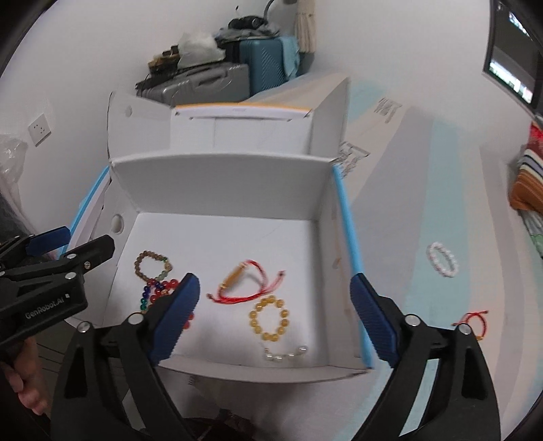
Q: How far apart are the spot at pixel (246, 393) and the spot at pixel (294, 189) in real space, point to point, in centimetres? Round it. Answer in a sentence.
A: I'd say 28 centimeters.
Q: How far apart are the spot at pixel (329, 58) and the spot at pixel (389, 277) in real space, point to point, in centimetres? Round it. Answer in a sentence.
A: I'd say 123 centimeters.
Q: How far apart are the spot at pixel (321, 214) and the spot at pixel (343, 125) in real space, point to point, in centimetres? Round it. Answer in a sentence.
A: I'd say 13 centimeters.
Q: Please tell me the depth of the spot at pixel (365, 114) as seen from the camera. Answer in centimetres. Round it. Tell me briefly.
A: Roughly 70 centimeters from the viewpoint.
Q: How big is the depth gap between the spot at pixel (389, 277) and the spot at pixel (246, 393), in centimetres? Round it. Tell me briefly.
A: Roughly 10 centimeters.
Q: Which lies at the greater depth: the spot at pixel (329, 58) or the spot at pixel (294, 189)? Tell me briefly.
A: The spot at pixel (329, 58), I'd say.
